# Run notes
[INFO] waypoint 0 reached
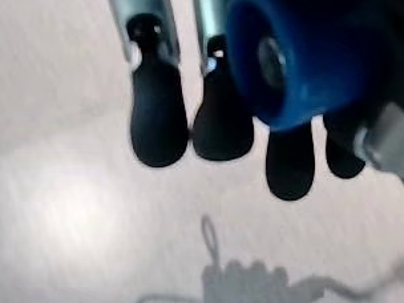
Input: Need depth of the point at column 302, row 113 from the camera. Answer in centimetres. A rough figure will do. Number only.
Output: 9
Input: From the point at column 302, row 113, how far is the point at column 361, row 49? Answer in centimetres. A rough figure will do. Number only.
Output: 2
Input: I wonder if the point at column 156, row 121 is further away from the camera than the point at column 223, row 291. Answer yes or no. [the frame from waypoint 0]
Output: no
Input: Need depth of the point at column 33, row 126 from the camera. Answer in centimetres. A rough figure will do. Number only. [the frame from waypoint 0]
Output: 44
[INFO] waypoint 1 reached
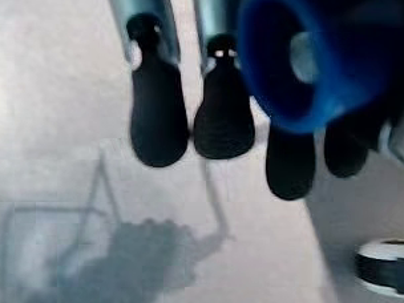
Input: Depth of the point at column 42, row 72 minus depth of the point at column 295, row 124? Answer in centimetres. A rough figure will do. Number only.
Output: 38
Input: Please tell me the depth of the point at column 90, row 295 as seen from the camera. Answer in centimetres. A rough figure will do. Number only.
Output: 46
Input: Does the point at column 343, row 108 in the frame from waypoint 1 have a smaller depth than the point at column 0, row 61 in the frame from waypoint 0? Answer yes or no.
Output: yes
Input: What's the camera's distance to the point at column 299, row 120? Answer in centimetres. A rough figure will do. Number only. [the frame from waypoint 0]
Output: 9
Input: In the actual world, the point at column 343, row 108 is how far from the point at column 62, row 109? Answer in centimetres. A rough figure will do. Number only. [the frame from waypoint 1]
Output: 44
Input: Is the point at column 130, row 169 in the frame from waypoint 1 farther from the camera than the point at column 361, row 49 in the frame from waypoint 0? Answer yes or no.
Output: yes
